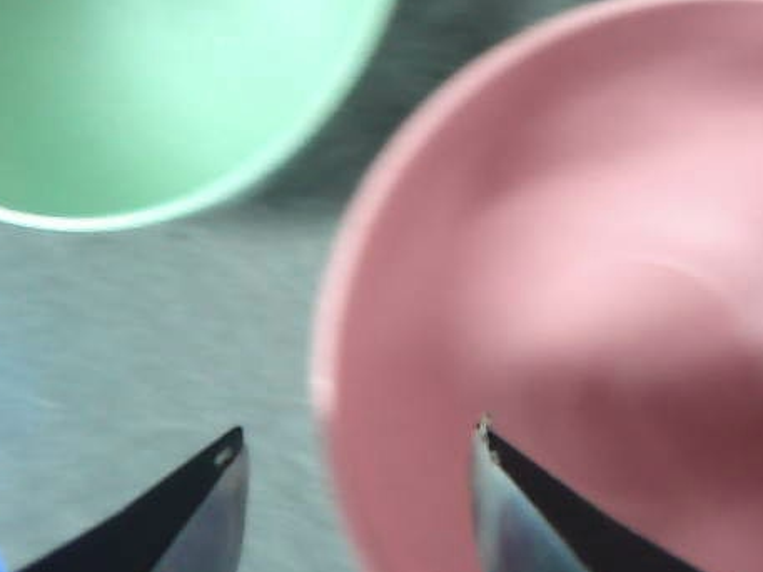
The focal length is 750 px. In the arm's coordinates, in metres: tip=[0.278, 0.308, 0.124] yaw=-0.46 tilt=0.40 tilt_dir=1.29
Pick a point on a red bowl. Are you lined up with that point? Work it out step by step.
Red bowl: at (615, 337)
Spot straight below the gripper: (378, 439)
Error right in the picture ≈ 0.065 m
Error up in the picture ≈ 0.022 m
Picture right, in the arm's axes = (cos(yaw), sin(yaw)) = (cos(-0.46), sin(-0.46)) = (0.896, -0.444)
Picture up, in the arm's axes = (-sin(yaw), cos(yaw)) = (0.444, 0.896)
Move = error right * picture right + error up * picture up = 0.065 * (0.896, -0.444) + 0.022 * (0.444, 0.896) = (0.068, -0.009) m
Goal = tip + move = (0.278, 0.308) + (0.068, -0.009) = (0.346, 0.299) m
Distance to move = sqrt(0.068^2 + (-0.009)^2) = 0.069 m
Lined up (within 0.02 m)? 0.069 >= 0.02, so no
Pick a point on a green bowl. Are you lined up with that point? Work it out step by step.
Green bowl: at (99, 54)
Spot straight below the gripper: (378, 439)
Error right in the picture ≈ -0.092 m
Error up in the picture ≈ 0.109 m
Picture right, in the arm's axes = (cos(yaw), sin(yaw)) = (cos(-0.46), sin(-0.46)) = (0.896, -0.444)
Picture up, in the arm's axes = (-sin(yaw), cos(yaw)) = (0.444, 0.896)
Move = error right * picture right + error up * picture up = -0.092 * (0.896, -0.444) + 0.109 * (0.444, 0.896) = (-0.034, 0.139) m
Goal = tip + move = (0.278, 0.308) + (-0.034, 0.139) = (0.244, 0.447) m
Distance to move = sqrt((-0.034)^2 + 0.139^2) = 0.143 m
Lined up (within 0.02 m)? 0.143 >= 0.02, so no
